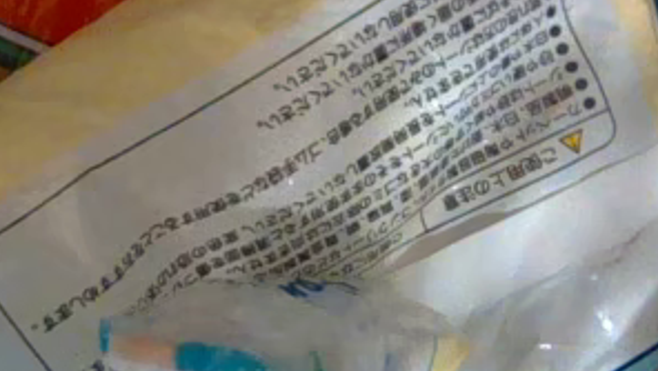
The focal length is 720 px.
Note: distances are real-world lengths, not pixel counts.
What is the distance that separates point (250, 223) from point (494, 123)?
1.40 inches

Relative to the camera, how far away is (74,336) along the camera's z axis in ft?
0.27

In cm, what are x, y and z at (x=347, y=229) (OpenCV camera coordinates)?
(0.2, 0.6, 9.3)

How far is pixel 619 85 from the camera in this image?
0.10 meters

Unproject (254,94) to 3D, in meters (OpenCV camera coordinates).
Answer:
(-0.009, -0.011, 0.088)

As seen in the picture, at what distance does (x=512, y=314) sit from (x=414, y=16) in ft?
0.14

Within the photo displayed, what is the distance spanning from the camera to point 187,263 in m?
0.09

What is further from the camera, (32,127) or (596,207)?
(596,207)

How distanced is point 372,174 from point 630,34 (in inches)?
1.63

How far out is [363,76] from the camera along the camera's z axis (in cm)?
9.2

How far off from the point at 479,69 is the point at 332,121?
0.069ft

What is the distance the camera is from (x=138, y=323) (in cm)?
6.5

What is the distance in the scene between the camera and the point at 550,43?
0.10 meters

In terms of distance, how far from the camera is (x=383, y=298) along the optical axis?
9.0 cm

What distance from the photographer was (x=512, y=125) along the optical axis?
0.328 feet

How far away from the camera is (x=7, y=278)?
0.08 metres

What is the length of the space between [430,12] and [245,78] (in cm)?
2.5

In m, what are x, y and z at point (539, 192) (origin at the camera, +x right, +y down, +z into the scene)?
(0.028, 0.001, 0.102)
